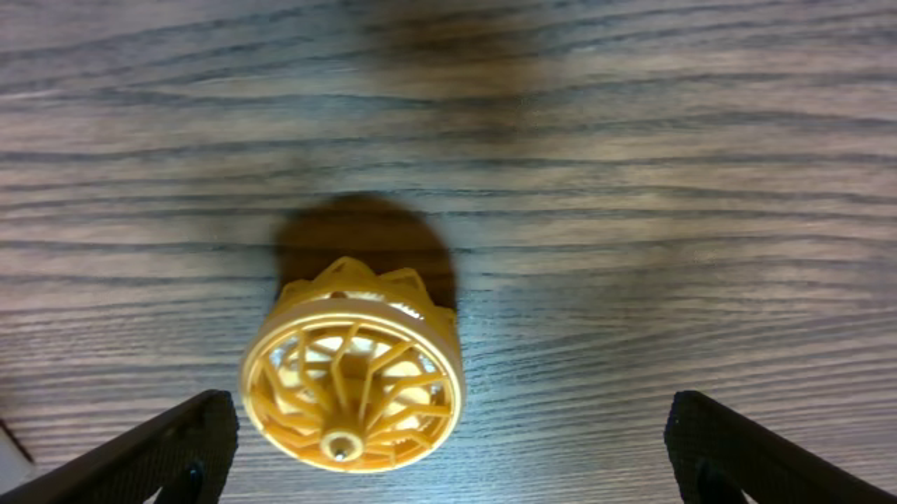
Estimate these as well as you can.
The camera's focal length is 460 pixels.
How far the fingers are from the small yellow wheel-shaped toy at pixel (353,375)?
2.1 cm
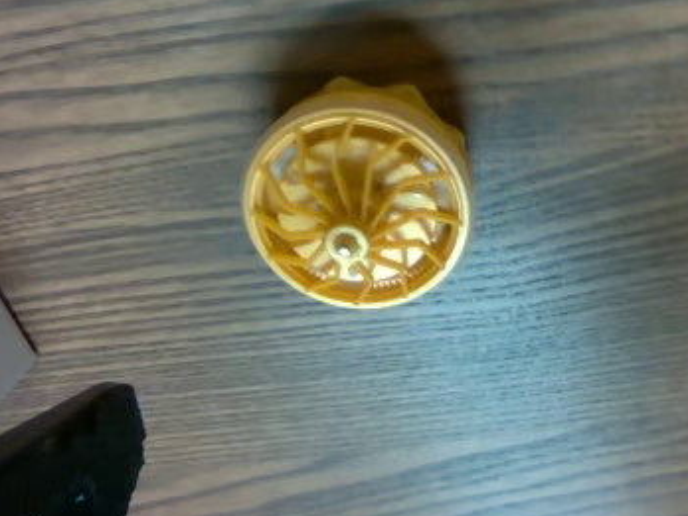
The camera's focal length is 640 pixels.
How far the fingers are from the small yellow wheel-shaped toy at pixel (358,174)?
5.8 cm
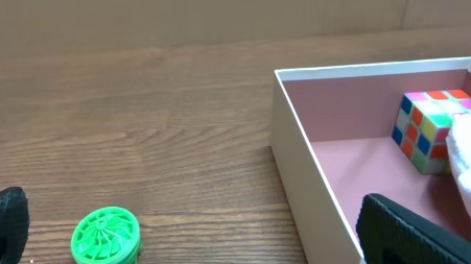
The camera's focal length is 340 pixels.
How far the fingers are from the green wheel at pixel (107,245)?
18.3 cm
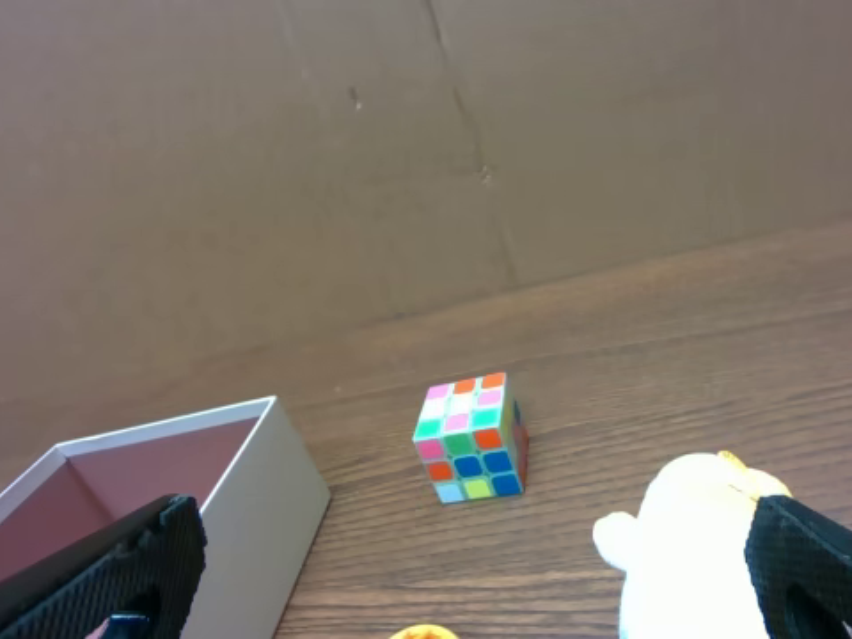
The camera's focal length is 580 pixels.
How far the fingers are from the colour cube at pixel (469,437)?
25.0 cm
